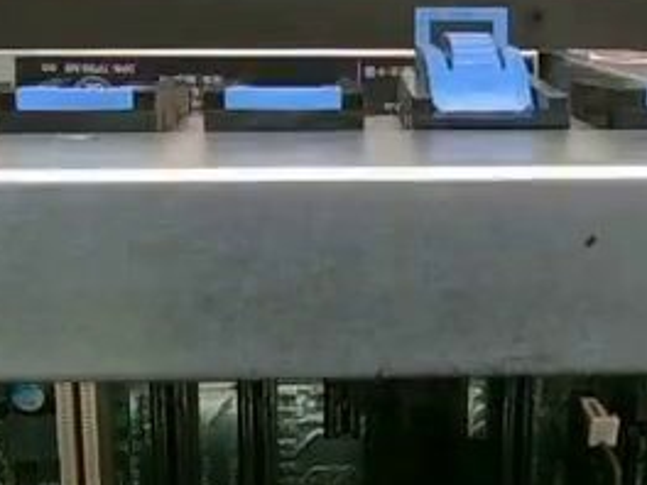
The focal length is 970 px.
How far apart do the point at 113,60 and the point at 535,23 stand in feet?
0.32

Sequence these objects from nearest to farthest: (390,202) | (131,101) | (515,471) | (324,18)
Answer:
(390,202) → (131,101) → (324,18) → (515,471)

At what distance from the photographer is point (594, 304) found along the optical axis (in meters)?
0.07

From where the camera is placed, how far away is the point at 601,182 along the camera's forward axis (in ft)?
0.24

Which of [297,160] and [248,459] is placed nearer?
[297,160]

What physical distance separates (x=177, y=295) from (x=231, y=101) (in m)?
0.03

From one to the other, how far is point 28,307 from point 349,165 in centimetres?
2.7

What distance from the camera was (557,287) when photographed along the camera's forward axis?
2.94 inches

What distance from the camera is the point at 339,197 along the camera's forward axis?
7.3 cm

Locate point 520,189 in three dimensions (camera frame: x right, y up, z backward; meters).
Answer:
(0.015, 0.004, -0.073)

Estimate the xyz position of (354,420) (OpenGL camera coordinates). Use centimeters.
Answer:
(0.8, -4.3, -23.9)

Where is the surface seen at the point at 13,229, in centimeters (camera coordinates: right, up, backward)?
(-2.3, 0.1, -7.4)

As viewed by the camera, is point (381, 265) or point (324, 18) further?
point (324, 18)

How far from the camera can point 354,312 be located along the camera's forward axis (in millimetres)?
75

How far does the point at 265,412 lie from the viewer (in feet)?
0.79

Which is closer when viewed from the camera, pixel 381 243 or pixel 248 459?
pixel 381 243

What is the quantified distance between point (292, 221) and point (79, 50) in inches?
6.47

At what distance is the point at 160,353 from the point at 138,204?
1.2cm

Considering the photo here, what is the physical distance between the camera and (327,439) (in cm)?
24.1

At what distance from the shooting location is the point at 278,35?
221mm

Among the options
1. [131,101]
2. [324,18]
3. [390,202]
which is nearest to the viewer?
[390,202]

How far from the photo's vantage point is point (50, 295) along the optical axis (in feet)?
0.25
